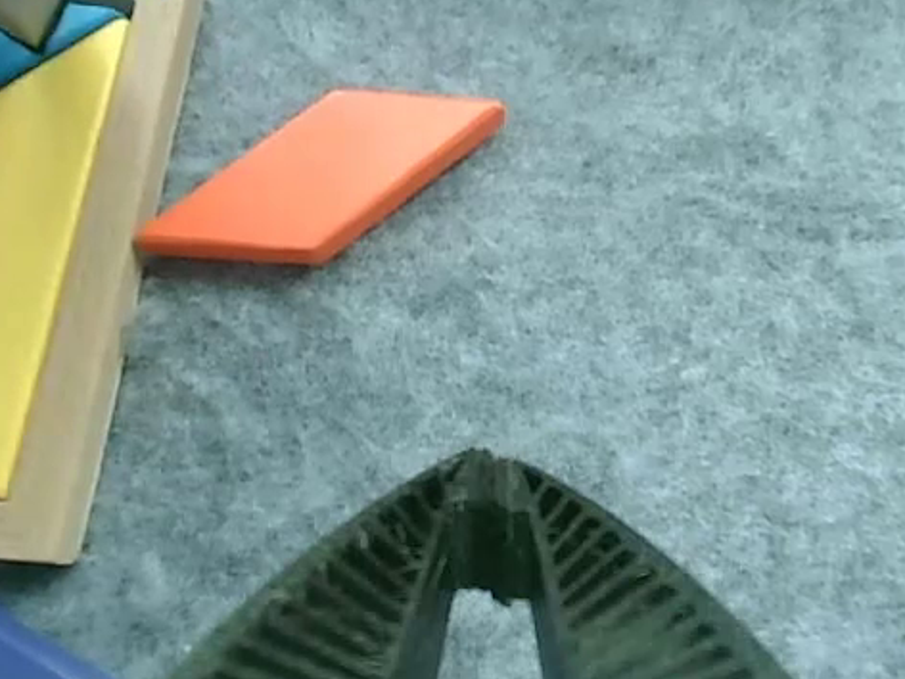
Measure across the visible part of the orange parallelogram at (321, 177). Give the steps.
Real size ~ 2.7 cm
Edges: (284, 125), (363, 235)
Size in the image = sqrt((363 - 284)**2 + (235 - 125)**2) = 135 px
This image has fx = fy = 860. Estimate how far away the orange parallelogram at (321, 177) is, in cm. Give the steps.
Distance = focal length * real size / size in the image = 860 * 2.7 / 135 = 17.2 cm
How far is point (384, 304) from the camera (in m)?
0.170
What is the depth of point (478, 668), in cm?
15.2
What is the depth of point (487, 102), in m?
0.174
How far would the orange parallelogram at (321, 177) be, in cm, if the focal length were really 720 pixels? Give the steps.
Distance = focal length * real size / size in the image = 720 * 2.7 / 135 = 14.4 cm
